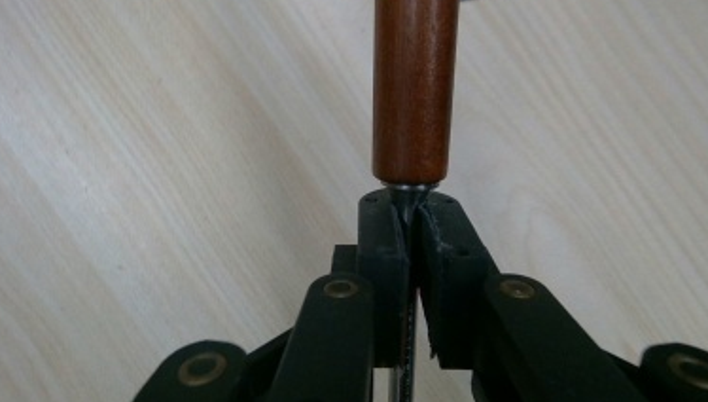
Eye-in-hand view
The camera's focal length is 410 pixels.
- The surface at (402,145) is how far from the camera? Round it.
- 9 cm.
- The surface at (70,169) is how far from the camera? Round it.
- 15 cm.
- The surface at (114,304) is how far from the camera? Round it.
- 15 cm.
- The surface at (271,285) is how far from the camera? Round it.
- 16 cm.
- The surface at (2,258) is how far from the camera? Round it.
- 15 cm.
